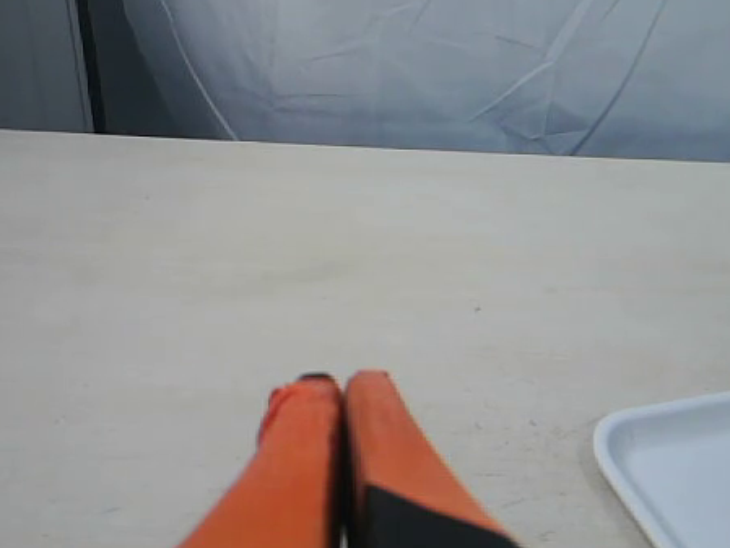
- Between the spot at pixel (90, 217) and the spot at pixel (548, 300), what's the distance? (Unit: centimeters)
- Just about 31.8 centimeters.
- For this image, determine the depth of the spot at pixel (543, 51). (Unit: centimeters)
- Maybe 71.2 centimeters.
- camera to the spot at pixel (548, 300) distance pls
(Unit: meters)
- Depth: 0.505 meters.
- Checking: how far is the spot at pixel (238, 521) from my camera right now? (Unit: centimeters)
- It's 7.9 centimeters away.
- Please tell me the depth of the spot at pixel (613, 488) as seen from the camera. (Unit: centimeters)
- Roughly 37.8 centimeters from the viewpoint.
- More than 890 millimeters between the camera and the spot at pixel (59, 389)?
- No.
